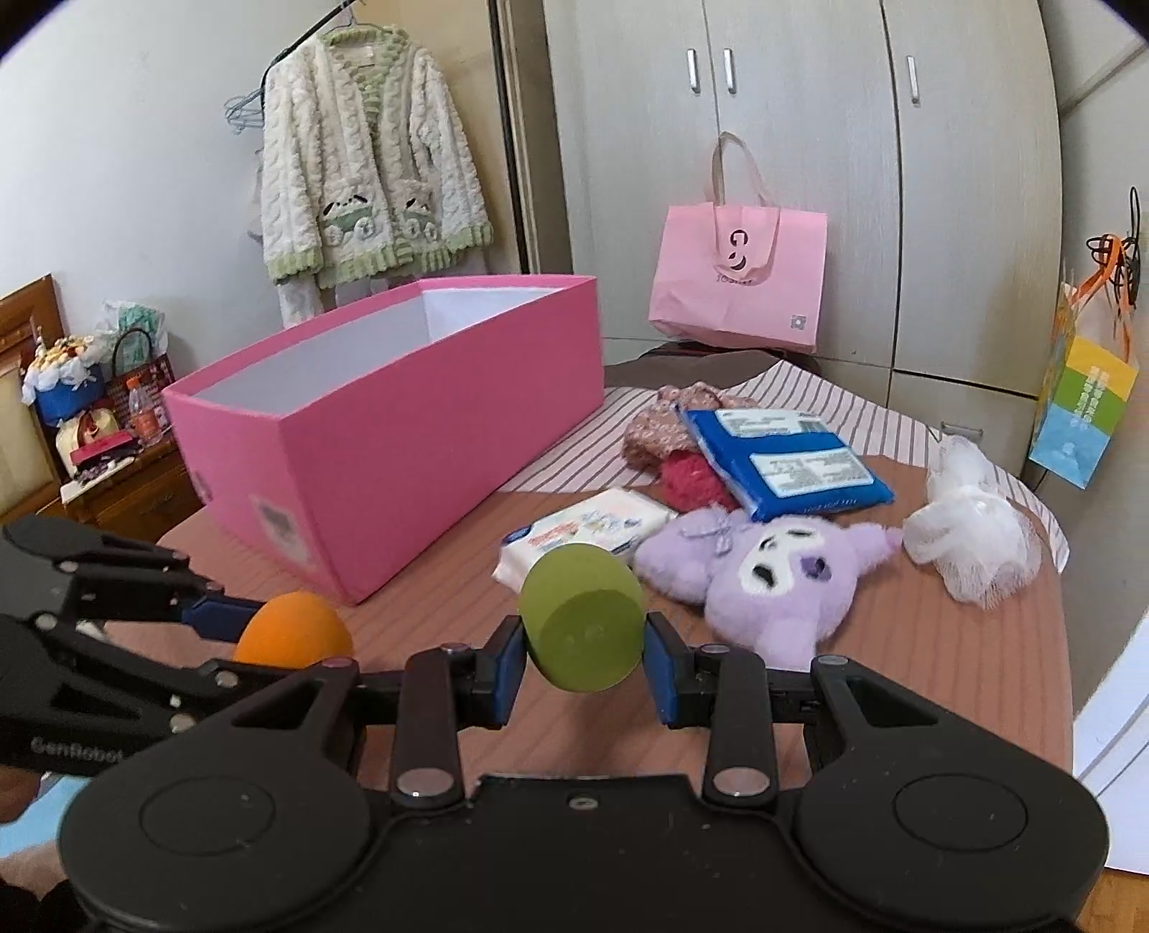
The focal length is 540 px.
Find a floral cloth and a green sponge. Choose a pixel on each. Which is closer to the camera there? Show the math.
Floral cloth: at (657, 422), depth ≈ 32.6 cm
Green sponge: at (581, 625), depth ≈ 13.0 cm
Depths: 13.0 < 32.6
Closer: green sponge
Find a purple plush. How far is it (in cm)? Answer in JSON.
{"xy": [767, 575], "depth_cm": 20.7}
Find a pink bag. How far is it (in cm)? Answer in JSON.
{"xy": [740, 273], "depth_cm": 85.8}
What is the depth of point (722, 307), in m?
0.882
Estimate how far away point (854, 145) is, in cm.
71.9
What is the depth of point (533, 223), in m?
1.224
